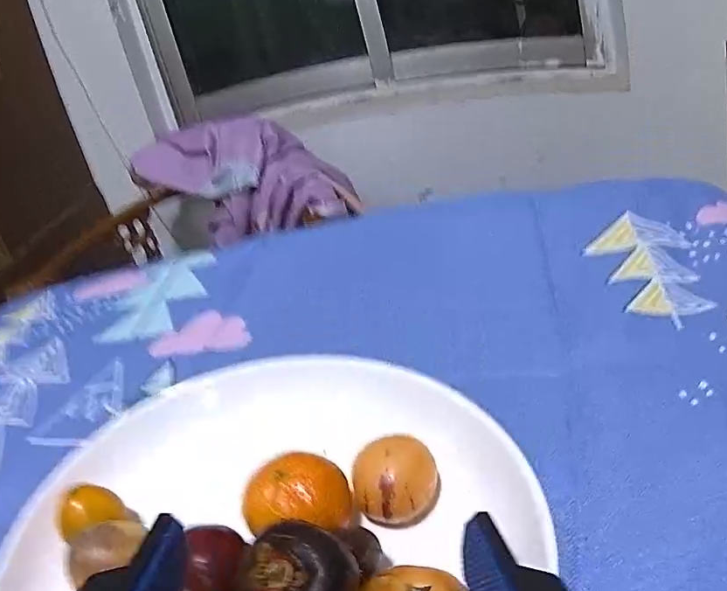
### How far into the scene is the surface at 575,154, counting from the camera?
A. 122 cm
B. 66 cm
C. 36 cm
D. 224 cm
A. 122 cm

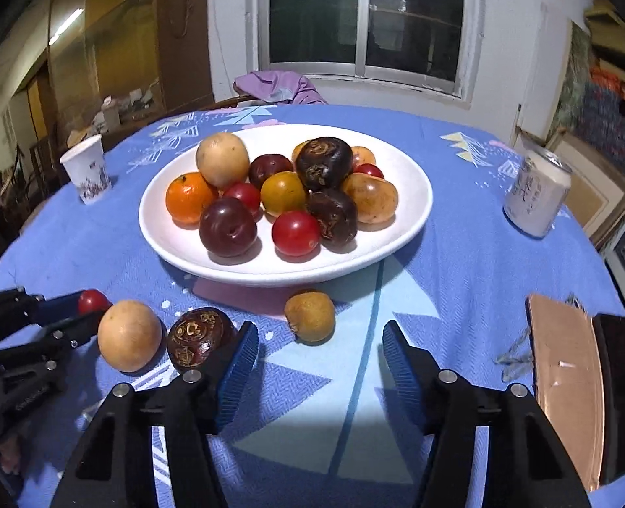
### How far into the scene is the surface at 441,126, counting from the camera?
A. 44 cm
B. 78 cm
C. 25 cm
D. 139 cm
A. 44 cm

